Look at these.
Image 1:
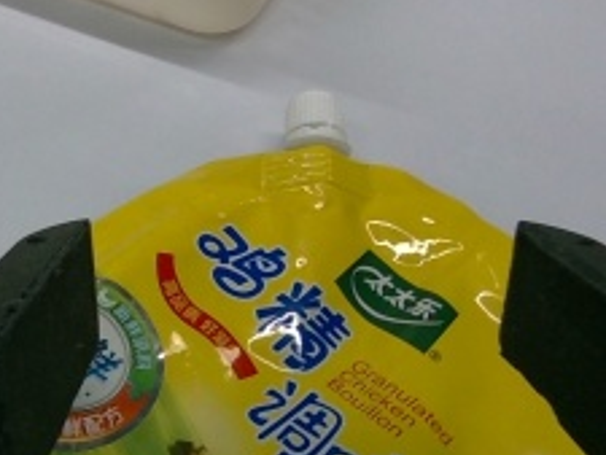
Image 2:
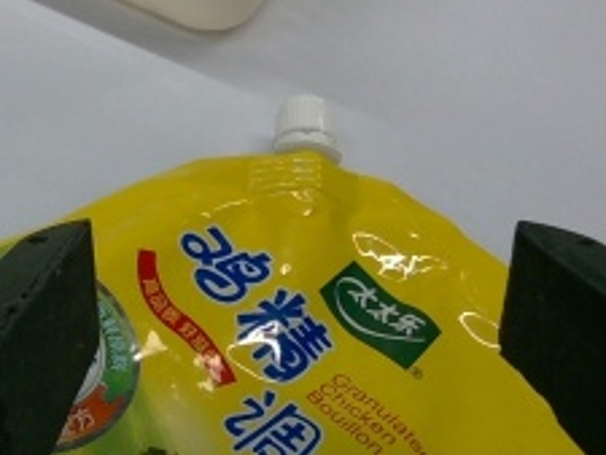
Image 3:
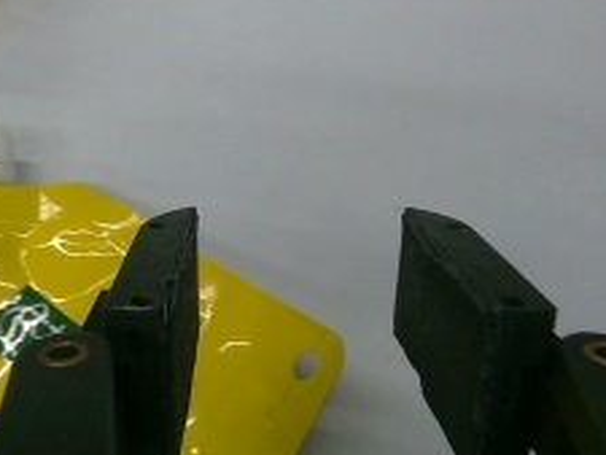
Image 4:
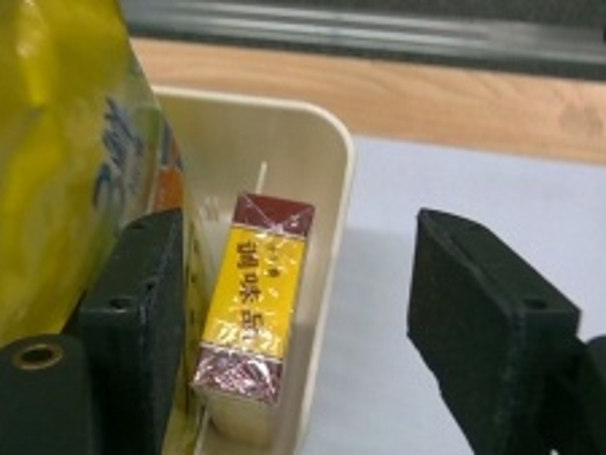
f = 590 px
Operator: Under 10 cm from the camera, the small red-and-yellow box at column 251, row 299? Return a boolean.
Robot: false
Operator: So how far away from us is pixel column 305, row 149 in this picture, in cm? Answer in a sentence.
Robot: Pixel column 305, row 149 appears at a camera distance of 23.9 cm.
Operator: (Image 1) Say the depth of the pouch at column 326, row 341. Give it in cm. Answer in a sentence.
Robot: The range from the camera to the pouch at column 326, row 341 is 15.5 cm.
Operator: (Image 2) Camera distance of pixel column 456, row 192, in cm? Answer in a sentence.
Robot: The image puts pixel column 456, row 192 at a depth of 21.5 cm.
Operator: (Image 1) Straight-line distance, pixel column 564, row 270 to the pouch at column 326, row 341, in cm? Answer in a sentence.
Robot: The direct distance between pixel column 564, row 270 and the pouch at column 326, row 341 works out to 7.9 cm.
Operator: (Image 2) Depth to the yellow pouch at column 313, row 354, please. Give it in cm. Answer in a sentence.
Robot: The yellow pouch at column 313, row 354 lies at roughly 15.0 cm from the camera.
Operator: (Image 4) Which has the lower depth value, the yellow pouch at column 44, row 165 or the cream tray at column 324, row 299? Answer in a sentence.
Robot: Measured from the camera, the closer of the yellow pouch at column 44, row 165 and the cream tray at column 324, row 299 is the yellow pouch.
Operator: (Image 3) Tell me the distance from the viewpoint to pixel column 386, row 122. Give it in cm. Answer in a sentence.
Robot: The depth of pixel column 386, row 122 is 19.8 cm.
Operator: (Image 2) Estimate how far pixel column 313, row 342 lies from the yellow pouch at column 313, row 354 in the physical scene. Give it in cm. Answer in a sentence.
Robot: The estimated distance from pixel column 313, row 342 to the yellow pouch at column 313, row 354 is 0.3 cm.
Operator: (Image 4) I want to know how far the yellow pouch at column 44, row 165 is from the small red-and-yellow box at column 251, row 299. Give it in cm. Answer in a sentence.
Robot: A straight line from the yellow pouch at column 44, row 165 to the small red-and-yellow box at column 251, row 299 would be 7.4 cm long.
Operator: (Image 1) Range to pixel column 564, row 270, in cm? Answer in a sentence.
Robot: The estimated depth of pixel column 564, row 270 from the camera is 8.6 cm.
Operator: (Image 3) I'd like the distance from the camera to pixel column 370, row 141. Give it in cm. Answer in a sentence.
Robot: The camera is separated from pixel column 370, row 141 by 19.4 cm.
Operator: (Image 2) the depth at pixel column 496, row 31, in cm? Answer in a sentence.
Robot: Pixel column 496, row 31 lies at roughly 28.9 cm from the camera.
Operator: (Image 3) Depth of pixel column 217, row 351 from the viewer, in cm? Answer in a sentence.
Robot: From where the picture was taken, pixel column 217, row 351 is about 14.9 cm away.
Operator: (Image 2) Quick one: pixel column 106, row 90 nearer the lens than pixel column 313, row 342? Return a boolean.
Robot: false
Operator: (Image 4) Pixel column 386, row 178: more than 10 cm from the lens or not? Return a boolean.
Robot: true
